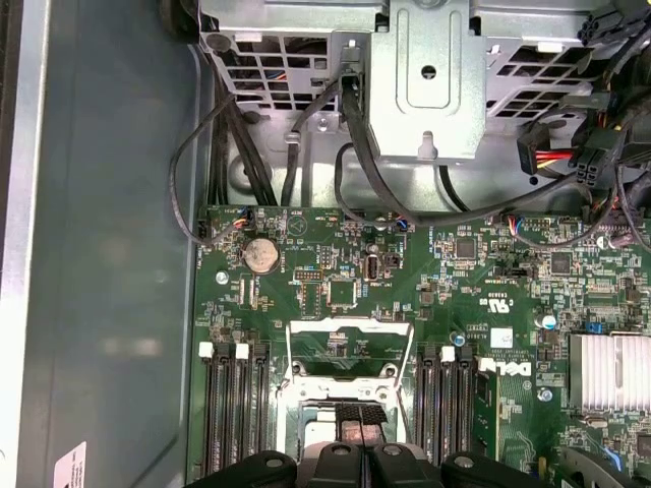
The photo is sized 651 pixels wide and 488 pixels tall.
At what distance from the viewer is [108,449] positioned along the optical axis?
0.154 meters

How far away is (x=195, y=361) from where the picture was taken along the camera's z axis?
0.777ft

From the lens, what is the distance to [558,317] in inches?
9.48

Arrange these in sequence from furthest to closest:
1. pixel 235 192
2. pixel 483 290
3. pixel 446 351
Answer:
1. pixel 235 192
2. pixel 483 290
3. pixel 446 351

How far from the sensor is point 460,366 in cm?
22.8

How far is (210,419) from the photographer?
236 mm

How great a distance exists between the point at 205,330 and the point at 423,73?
7.18 inches

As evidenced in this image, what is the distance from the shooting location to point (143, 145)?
0.176 m

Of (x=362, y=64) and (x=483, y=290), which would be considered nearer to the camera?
(x=362, y=64)

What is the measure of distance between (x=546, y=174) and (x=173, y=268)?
0.711ft

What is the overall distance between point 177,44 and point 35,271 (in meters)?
0.157

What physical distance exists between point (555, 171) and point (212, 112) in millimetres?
214

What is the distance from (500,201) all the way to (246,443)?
0.713ft

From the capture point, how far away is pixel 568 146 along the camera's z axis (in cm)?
25.8

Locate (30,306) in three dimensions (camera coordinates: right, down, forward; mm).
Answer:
(-72, 14, 97)

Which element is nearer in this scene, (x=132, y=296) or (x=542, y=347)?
(x=132, y=296)

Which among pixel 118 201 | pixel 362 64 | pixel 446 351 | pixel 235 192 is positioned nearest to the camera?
pixel 118 201

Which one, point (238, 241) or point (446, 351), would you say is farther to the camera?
point (238, 241)

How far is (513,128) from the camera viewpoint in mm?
263

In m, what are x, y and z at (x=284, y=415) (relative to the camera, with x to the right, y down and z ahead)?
(-0.024, 0.098, 0.236)

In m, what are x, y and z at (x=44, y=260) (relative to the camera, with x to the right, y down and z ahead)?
(-0.075, 0.003, 0.106)

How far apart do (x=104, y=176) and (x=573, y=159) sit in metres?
0.184

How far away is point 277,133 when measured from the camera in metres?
0.267
